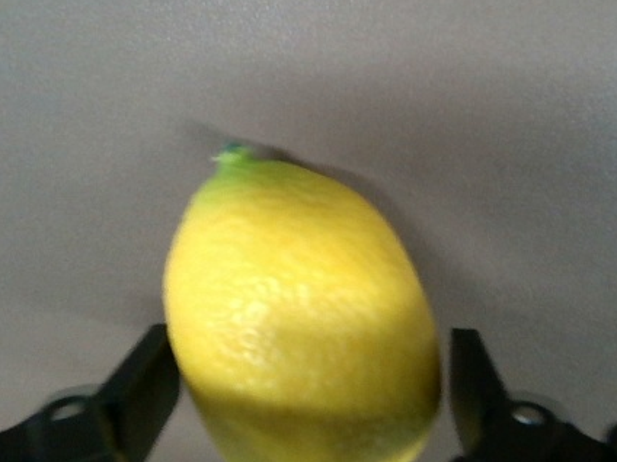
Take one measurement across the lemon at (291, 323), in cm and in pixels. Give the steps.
Physical size: about 5.8 cm
Endpoints: (183, 372), (414, 269)
Size in the image = sqrt((414 - 183)^2 + (372 - 269)^2) = 253 px
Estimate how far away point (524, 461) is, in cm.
9.5
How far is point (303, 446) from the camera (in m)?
0.114
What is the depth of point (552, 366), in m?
0.174
